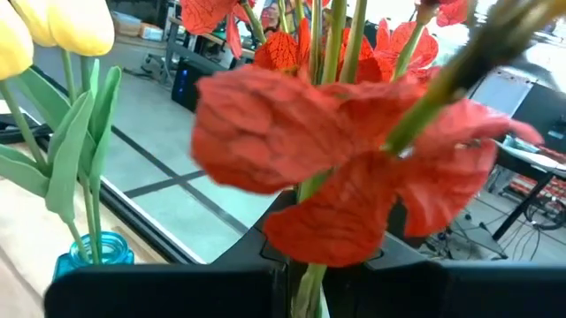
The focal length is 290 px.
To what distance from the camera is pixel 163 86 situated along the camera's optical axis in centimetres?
362.0

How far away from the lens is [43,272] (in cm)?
34.4

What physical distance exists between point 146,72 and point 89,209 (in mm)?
4007

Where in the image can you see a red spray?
(336,168)

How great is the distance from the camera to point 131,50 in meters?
4.462

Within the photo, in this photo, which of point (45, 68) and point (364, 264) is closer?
point (364, 264)

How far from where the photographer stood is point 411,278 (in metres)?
0.046

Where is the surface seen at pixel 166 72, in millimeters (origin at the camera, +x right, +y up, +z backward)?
(-1463, 1060, -3647)

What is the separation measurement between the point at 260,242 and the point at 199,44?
3.781m

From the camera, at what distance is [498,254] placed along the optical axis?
8.539 feet

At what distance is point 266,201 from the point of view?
2.205 m

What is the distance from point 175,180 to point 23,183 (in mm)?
1945

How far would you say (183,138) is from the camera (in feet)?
8.575

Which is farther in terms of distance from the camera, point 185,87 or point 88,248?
point 185,87

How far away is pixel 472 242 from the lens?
2.726 meters

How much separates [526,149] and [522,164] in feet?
0.469

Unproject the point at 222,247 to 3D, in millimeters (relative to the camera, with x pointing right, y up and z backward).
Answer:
(-338, -523, -1636)

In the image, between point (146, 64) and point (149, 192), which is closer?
point (149, 192)
